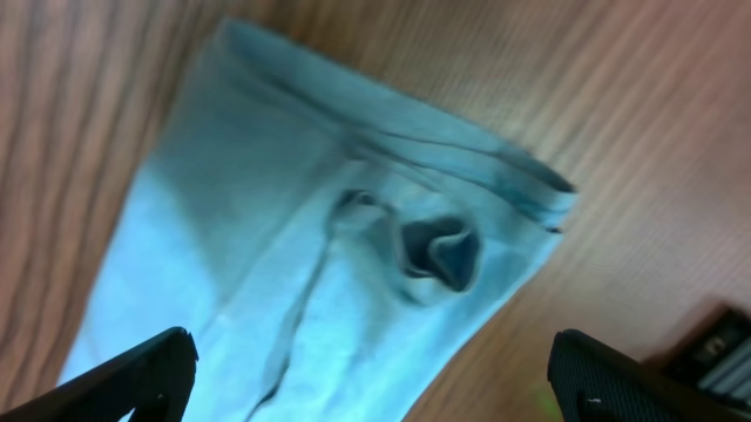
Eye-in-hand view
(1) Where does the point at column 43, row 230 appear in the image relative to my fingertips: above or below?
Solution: In the image, the point at column 43, row 230 is above the fingertips.
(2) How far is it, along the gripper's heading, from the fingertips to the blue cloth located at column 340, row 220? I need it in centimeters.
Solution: 6.6 centimeters.
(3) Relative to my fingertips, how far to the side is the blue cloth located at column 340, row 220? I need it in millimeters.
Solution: Should be 13 millimeters left.
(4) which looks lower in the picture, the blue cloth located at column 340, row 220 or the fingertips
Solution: The fingertips are lower in the picture.
